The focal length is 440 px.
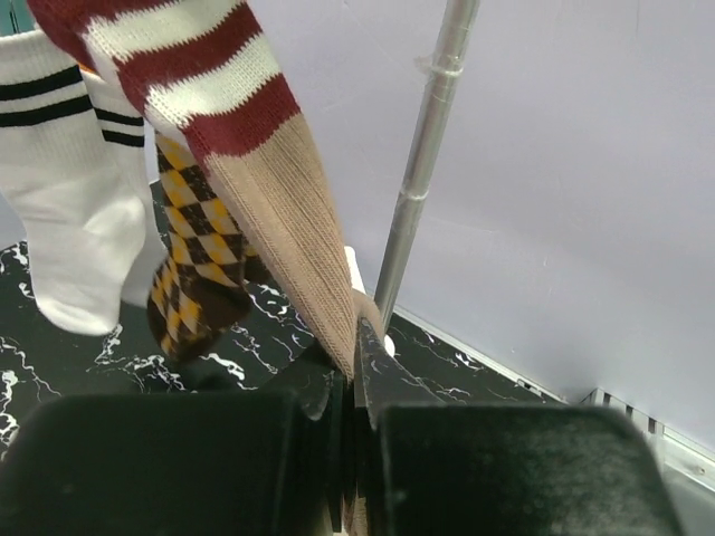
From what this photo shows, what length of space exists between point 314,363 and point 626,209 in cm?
46.3

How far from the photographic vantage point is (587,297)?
20.59 inches

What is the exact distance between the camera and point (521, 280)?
55.6cm

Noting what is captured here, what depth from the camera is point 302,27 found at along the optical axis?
1.720 ft

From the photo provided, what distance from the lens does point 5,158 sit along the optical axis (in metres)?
0.254

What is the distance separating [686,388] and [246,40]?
2.044 ft

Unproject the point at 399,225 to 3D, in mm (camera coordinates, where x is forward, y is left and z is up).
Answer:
(389, -36, 42)

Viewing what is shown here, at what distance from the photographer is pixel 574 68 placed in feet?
1.334

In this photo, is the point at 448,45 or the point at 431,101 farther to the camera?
the point at 431,101

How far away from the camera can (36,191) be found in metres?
0.267

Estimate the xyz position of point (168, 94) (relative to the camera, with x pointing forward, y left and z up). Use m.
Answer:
(0.100, 0.044, 0.041)

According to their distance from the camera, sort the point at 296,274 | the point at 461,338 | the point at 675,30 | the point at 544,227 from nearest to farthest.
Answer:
the point at 296,274 < the point at 675,30 < the point at 544,227 < the point at 461,338

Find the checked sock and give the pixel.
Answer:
(196, 257)

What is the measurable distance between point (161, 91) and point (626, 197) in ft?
1.543

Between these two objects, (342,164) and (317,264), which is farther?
(342,164)

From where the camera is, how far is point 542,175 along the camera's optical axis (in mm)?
474

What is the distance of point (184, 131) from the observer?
0.325ft

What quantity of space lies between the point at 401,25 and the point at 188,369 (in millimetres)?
445
